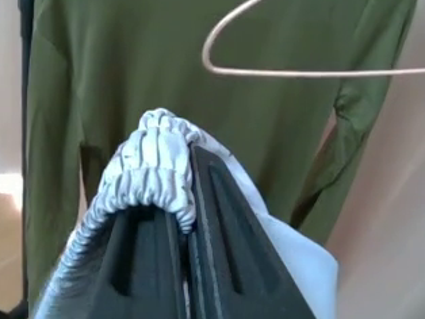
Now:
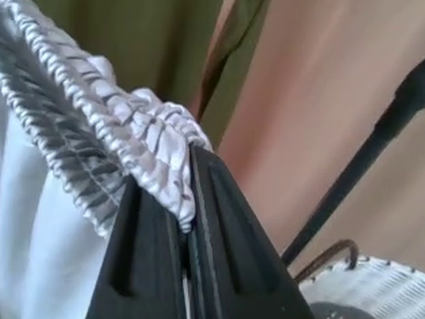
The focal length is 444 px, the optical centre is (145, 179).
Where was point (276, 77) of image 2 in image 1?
[368, 211]
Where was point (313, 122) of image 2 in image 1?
[410, 260]
